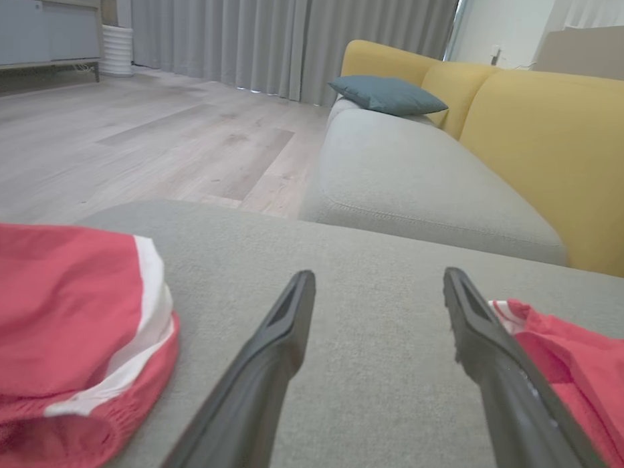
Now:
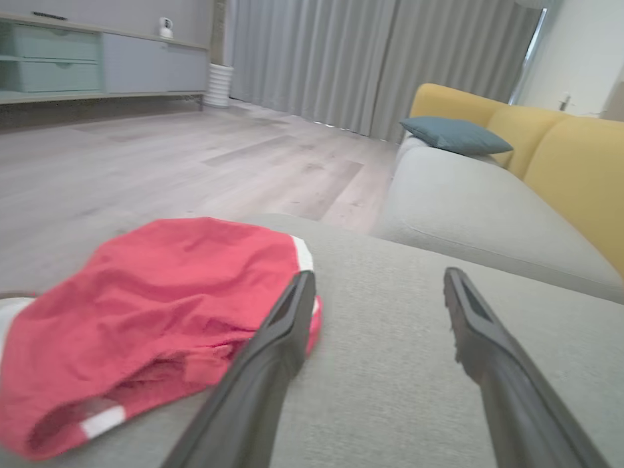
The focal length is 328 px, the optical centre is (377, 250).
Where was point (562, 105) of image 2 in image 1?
[493, 60]
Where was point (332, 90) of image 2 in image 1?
[254, 51]
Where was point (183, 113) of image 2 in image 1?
[76, 86]
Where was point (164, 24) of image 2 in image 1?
out of view
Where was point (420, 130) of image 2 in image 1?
[350, 90]
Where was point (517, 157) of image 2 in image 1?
[452, 116]
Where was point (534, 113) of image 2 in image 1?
[466, 68]
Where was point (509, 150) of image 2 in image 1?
[444, 108]
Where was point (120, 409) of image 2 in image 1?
out of view
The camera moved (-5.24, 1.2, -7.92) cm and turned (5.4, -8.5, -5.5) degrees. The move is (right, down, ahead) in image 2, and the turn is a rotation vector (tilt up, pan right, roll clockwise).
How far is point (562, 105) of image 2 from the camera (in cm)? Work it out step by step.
Same point in image 1: (493, 60)
Lens distortion: small
Without the rotation = (493, 60) rotated by (-5.4, 8.5, 5.5) degrees = (561, 102)
Parallax in y = 102 - 105 = -3 px, too small to triangulate
Estimated depth ≈ 213.9 cm
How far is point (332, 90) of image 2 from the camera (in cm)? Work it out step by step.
Same point in image 1: (254, 51)
Lens distortion: small
Without the rotation = (254, 51) rotated by (-5.4, 8.5, 5.5) degrees = (328, 90)
Parallax in x = 328 - 332 = -4 px, too small to triangulate
Estimated depth ≈ 356.8 cm
